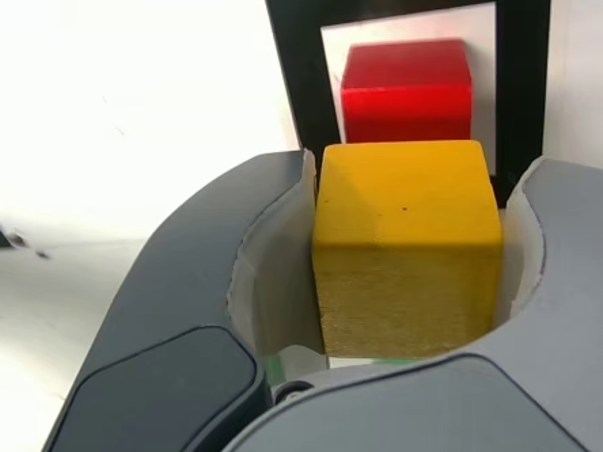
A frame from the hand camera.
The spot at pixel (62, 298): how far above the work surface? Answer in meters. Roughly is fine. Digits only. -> 0.00
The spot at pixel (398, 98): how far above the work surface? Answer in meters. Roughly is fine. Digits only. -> 0.04
